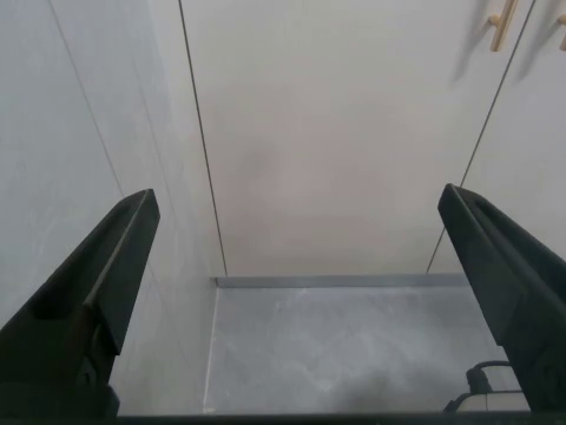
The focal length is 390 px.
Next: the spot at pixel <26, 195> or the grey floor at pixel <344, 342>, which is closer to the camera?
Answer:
The spot at pixel <26, 195>.
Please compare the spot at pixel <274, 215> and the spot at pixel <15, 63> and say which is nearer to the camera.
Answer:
Looks like the spot at pixel <15, 63>.
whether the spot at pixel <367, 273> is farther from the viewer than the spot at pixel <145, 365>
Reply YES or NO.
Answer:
YES.
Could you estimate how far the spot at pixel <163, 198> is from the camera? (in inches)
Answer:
I'd estimate 18.8 inches.
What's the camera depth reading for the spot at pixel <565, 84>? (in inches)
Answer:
Its depth is about 20.5 inches.
